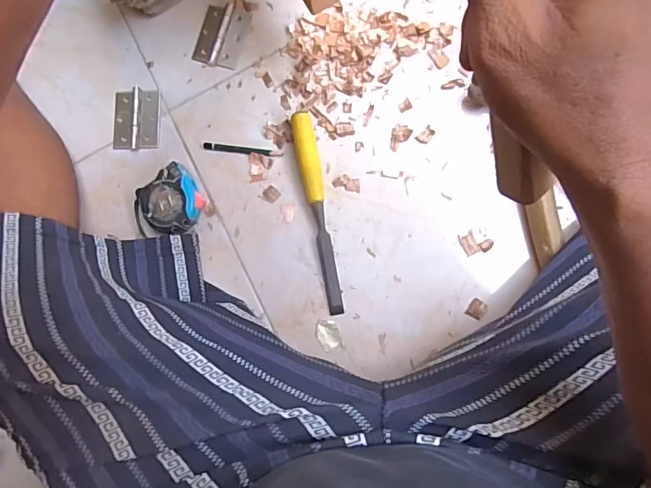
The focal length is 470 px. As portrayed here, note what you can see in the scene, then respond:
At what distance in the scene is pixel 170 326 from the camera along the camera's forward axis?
44.6 cm

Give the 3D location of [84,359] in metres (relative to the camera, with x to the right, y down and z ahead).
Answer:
(-0.210, 0.100, 0.408)

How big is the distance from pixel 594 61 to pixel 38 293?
1.477ft

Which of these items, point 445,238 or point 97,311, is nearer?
point 97,311

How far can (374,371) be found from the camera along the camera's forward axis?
1.743 feet

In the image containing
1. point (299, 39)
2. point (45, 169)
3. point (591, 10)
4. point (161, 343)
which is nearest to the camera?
point (591, 10)

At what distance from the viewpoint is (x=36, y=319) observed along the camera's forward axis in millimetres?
410

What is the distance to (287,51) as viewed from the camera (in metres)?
0.579

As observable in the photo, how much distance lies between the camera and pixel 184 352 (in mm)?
427

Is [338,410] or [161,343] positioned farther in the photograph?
[161,343]

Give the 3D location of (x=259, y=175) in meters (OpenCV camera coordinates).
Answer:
(-0.080, -0.083, 0.567)

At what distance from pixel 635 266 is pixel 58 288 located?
0.448 metres

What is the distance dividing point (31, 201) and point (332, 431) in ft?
1.247

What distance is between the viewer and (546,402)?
0.372 metres

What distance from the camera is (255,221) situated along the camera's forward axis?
1.851ft

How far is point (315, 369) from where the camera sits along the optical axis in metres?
0.431

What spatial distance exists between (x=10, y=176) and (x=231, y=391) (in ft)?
1.065

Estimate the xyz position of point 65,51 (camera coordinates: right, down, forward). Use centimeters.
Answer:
(-34.6, -25.6, 61.7)

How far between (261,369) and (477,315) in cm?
24.7

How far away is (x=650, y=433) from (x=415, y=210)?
33.2 cm

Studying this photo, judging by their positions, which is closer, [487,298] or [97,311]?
[97,311]

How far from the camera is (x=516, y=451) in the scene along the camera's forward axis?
0.364 m

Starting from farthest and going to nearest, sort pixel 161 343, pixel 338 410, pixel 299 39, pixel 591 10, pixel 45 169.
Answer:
1. pixel 299 39
2. pixel 45 169
3. pixel 161 343
4. pixel 338 410
5. pixel 591 10
